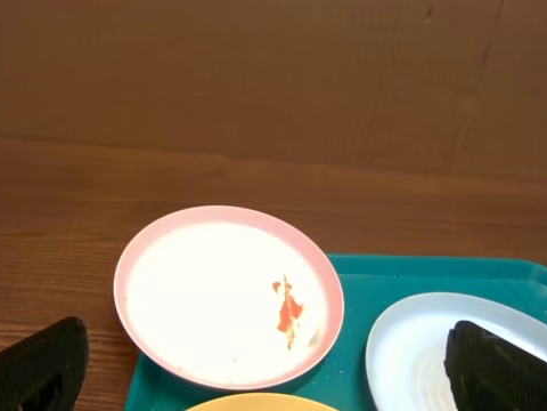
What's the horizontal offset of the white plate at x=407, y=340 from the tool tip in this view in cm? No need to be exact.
right 11 cm
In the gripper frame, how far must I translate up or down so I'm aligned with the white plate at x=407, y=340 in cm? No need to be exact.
down 15 cm
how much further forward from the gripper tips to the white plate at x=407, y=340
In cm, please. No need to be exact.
15 cm
